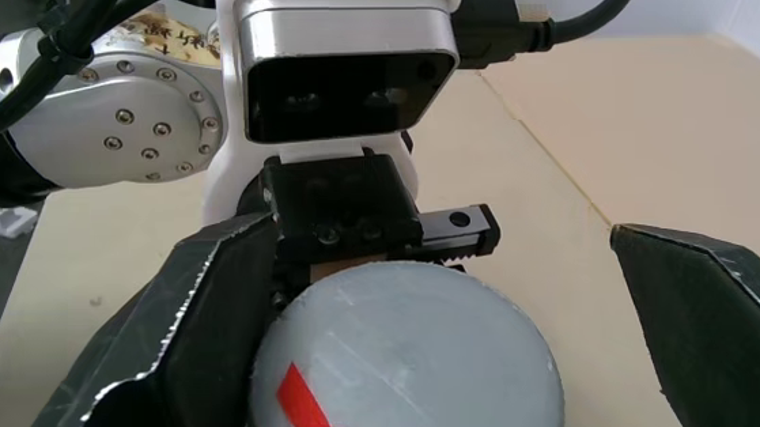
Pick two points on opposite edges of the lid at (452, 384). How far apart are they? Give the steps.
Physical span ≈ 4.6 cm
Endpoints: (263, 344), (563, 409)
Span in the image = sqrt((563 - 263)^2 + (409 - 344)^2) = 307 px
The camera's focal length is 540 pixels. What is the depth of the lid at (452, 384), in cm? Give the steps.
Distance = focal length * physical span / span in the image = 540 * 4.6 / 307 = 8.1 cm
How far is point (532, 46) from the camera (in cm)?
14.2
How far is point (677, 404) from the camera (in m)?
0.080
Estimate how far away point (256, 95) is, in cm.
10.8
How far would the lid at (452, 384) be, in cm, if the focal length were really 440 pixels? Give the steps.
Distance = focal length * physical span / span in the image = 440 * 4.6 / 307 = 6.6 cm
